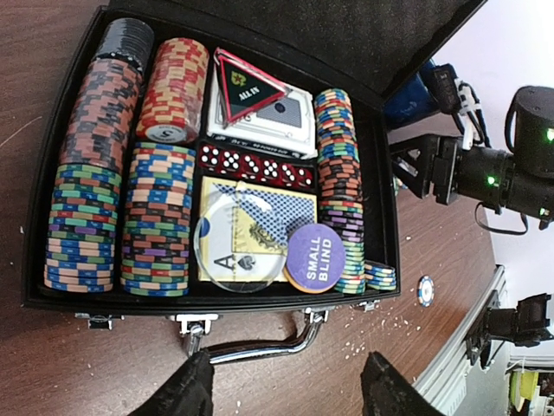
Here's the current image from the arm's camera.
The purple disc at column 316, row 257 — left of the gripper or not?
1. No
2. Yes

1. No

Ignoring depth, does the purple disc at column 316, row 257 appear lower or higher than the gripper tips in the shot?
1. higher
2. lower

1. higher

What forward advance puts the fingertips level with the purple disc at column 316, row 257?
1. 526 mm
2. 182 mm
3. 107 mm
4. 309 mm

3. 107 mm

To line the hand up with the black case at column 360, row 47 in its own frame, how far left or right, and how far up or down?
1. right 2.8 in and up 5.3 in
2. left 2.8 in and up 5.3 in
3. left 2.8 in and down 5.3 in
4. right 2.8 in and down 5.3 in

1. right 2.8 in and up 5.3 in

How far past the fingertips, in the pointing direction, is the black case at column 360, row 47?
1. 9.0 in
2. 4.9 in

1. 9.0 in

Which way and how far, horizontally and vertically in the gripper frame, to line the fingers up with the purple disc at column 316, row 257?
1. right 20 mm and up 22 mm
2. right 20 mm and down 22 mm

2. right 20 mm and down 22 mm

